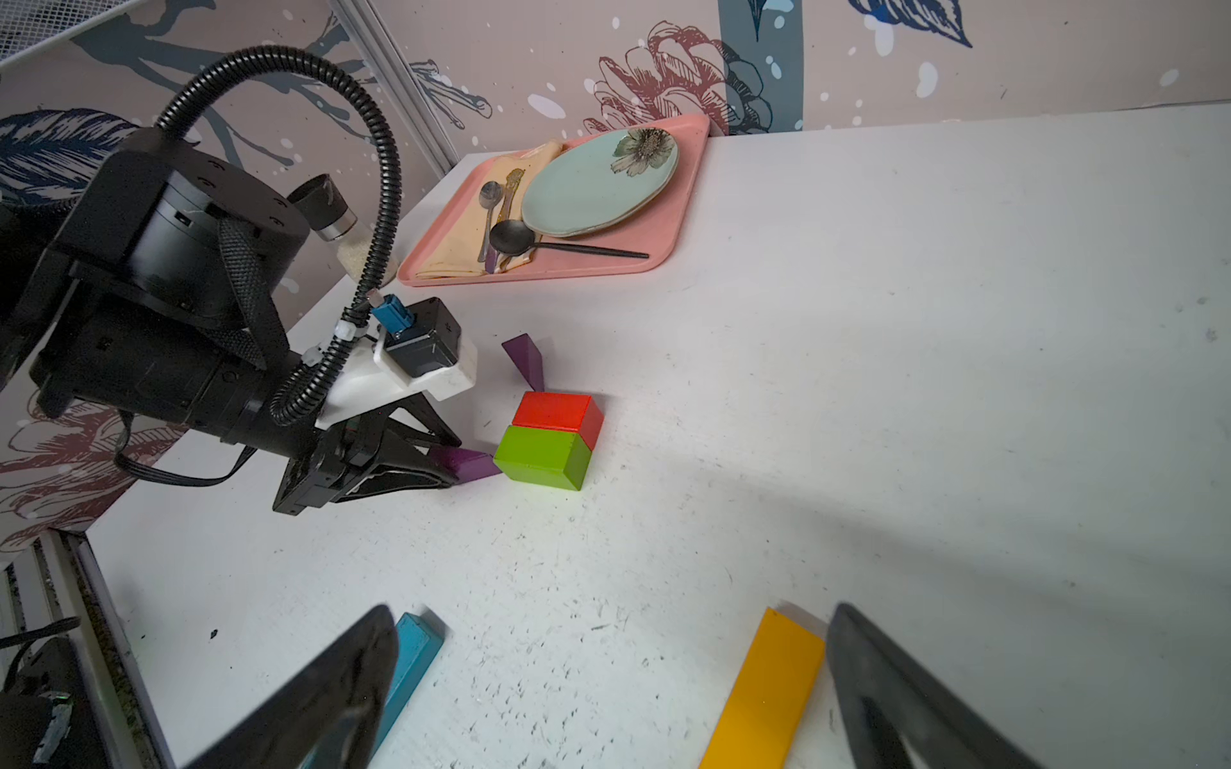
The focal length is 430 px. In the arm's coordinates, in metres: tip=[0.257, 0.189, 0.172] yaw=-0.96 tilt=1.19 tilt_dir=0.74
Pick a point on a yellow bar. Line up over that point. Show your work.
Yellow bar: at (754, 732)
Where the gripper would land: (712, 711)
Offset right in the image ≈ 0.019 m
Offset up in the image ≈ -0.009 m
Image right, in the arm's axes = (cos(yaw), sin(yaw)) = (cos(-0.96), sin(-0.96)) = (0.574, -0.819)
Image up, in the arm's axes = (-sin(yaw), cos(yaw)) = (0.819, 0.574)
Move = offset right * image right + offset up * image up = 0.019 * (0.574, -0.819) + (-0.009) * (0.819, 0.574) = (0.004, -0.021) m
New position = tip + move = (0.257, 0.189) + (0.004, -0.021) = (0.261, 0.168) m
Distance to move = sqrt(0.004^2 + (-0.021)^2) = 0.021 m
Lined up before the move (within 0.02 m)? 0.021 >= 0.02, so no
